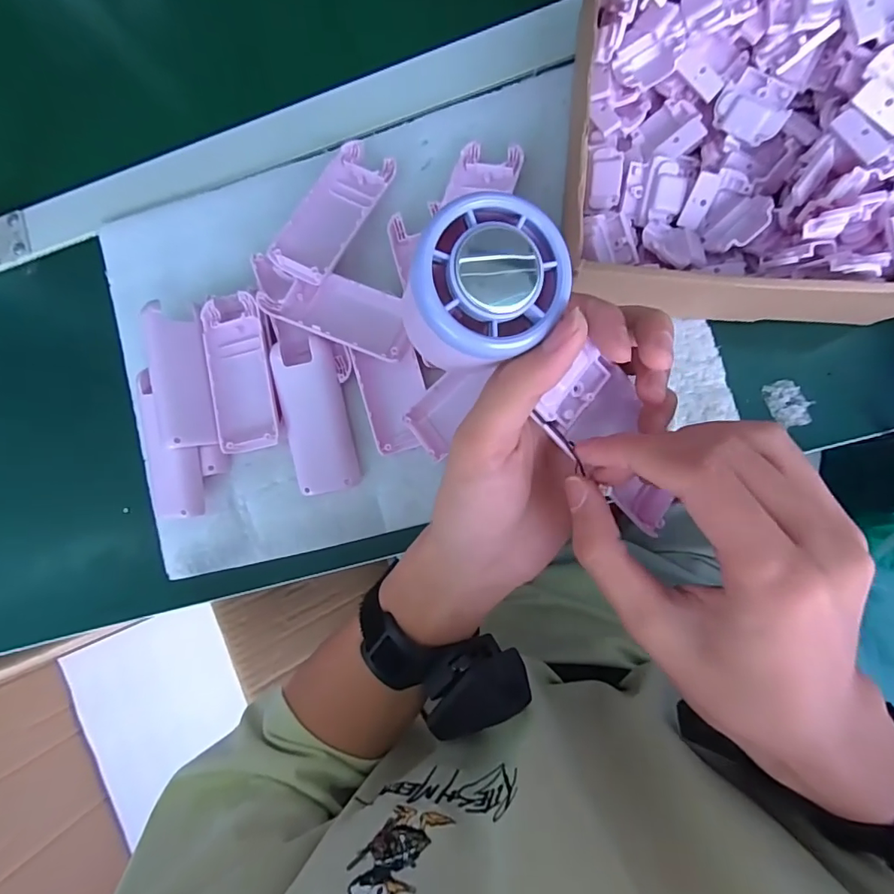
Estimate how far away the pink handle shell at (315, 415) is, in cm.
34.1
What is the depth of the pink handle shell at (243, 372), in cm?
34.7
